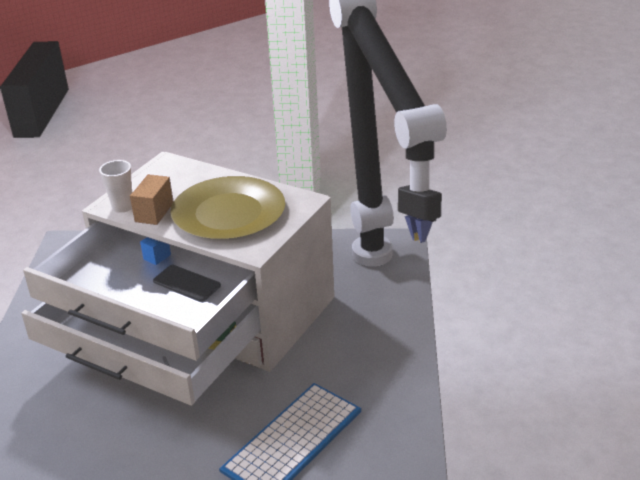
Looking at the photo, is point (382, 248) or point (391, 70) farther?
point (382, 248)

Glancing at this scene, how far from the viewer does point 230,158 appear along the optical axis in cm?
451.2

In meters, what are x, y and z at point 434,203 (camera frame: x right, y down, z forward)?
(0.247, -0.079, 1.981)

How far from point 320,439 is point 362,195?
26.46 inches

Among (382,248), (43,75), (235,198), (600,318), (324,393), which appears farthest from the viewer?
(43,75)

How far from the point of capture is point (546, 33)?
560.6 centimetres

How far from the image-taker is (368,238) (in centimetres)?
234.2

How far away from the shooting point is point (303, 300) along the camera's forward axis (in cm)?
212.0

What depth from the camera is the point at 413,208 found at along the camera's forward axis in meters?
2.01

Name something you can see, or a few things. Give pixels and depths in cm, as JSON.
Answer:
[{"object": "keyboard", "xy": [292, 437], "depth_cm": 187.8}, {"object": "phone", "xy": [187, 283], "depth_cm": 199.6}]

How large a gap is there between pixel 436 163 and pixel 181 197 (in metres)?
2.47

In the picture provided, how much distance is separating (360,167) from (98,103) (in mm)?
3159

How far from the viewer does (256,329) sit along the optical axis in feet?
6.57

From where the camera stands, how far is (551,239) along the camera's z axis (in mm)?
3850

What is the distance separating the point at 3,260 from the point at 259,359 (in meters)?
2.20

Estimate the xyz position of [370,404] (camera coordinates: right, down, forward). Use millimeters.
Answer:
(108, 353, 1969)

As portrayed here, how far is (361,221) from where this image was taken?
2.29m

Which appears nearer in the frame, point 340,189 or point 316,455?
point 316,455
